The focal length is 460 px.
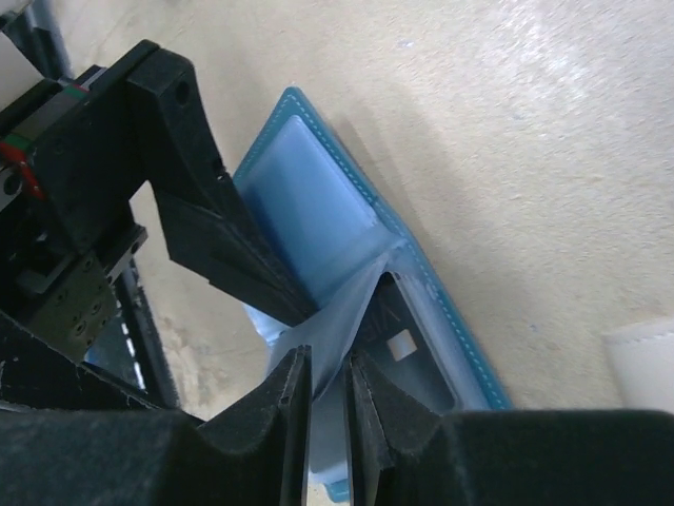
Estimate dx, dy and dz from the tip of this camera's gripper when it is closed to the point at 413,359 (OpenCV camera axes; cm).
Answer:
(3.2, 0.3, 2.7)

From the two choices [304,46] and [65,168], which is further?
[304,46]

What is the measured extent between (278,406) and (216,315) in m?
0.187

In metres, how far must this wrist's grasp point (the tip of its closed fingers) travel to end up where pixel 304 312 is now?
0.051

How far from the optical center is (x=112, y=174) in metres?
0.155

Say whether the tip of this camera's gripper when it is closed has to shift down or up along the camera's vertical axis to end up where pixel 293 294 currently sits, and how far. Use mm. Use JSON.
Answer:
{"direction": "up", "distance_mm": 20}

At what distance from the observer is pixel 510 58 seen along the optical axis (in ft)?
0.512

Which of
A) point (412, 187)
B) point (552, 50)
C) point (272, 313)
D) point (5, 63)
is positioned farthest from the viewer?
point (272, 313)

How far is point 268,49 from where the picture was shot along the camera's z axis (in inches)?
9.06

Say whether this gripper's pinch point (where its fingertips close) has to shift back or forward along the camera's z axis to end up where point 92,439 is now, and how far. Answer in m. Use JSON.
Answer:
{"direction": "back", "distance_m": 0.114}

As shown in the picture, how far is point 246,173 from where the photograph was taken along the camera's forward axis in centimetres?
21.0

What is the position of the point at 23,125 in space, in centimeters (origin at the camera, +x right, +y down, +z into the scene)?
(-8.8, -3.5, 12.6)

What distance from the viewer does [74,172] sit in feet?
0.454

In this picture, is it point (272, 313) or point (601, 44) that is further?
point (272, 313)

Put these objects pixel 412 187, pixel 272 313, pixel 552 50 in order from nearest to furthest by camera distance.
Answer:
1. pixel 552 50
2. pixel 412 187
3. pixel 272 313

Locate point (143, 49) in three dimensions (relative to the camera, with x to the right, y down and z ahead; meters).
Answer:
(-0.063, -0.066, 0.147)

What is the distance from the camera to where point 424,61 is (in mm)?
176

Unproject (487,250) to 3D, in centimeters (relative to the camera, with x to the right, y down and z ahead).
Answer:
(5.4, -0.1, 16.4)

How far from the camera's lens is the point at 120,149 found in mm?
153

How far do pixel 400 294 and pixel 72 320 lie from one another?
0.405ft

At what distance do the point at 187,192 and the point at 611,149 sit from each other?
0.466 feet

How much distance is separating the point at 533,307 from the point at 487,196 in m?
0.041

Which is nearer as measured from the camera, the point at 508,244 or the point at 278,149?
the point at 508,244

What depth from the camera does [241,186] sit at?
21.2 cm

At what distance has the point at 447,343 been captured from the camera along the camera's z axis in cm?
16.4

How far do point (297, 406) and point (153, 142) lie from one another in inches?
4.22

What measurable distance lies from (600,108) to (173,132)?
0.442 ft
